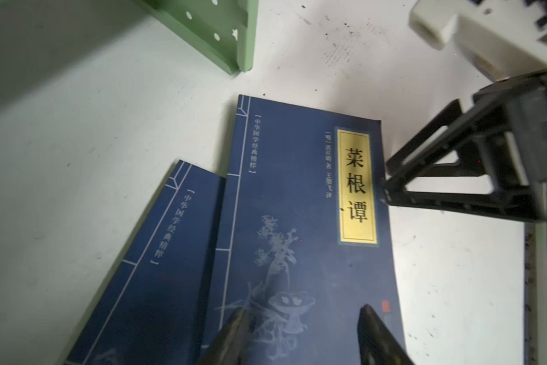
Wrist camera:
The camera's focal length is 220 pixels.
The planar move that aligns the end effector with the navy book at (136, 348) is 9.1 cm left and 4.0 cm down.
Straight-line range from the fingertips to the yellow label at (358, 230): 9.3 cm.
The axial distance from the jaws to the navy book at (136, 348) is 1.0 cm.
